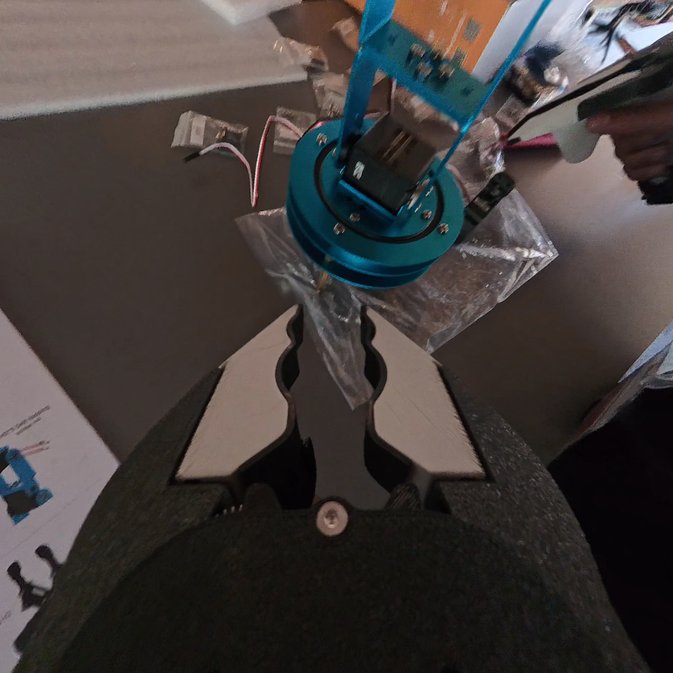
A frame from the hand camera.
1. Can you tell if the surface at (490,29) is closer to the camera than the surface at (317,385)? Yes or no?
No
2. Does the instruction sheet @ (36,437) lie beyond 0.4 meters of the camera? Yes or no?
No
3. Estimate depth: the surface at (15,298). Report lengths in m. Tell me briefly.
Depth: 0.186 meters.
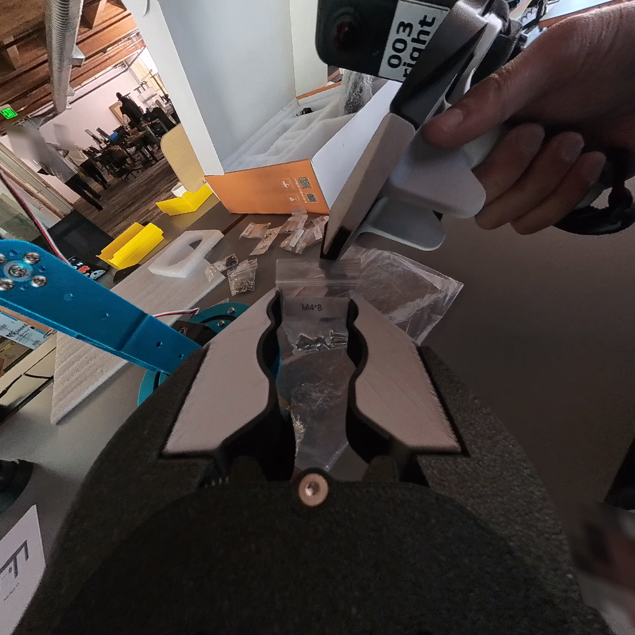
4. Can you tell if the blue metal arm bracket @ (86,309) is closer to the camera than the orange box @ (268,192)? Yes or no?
Yes
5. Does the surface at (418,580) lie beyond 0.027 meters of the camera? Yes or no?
Yes
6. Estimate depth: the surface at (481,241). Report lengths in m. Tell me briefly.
Depth: 0.276 meters.
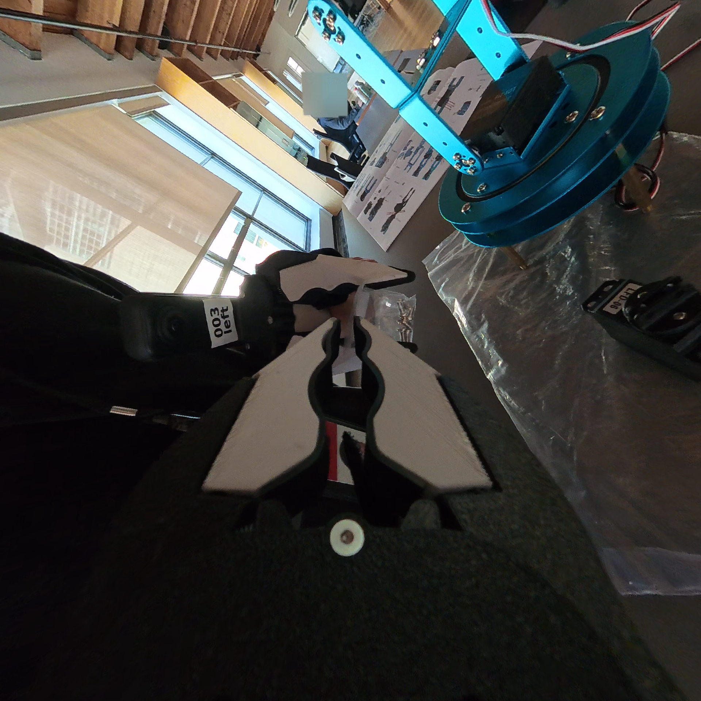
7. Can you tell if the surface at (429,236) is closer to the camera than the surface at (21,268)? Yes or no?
No
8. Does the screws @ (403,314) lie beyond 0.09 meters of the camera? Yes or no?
Yes
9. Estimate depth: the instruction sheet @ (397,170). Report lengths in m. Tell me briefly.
Depth: 0.527 meters.
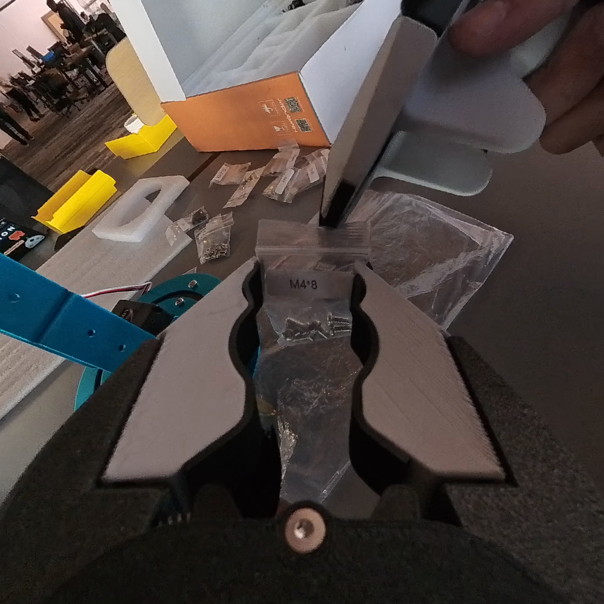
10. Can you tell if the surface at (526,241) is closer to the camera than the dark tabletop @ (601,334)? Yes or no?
No
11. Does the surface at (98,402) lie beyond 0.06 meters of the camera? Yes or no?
Yes
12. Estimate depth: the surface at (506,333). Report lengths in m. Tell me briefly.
Depth: 0.207 meters.
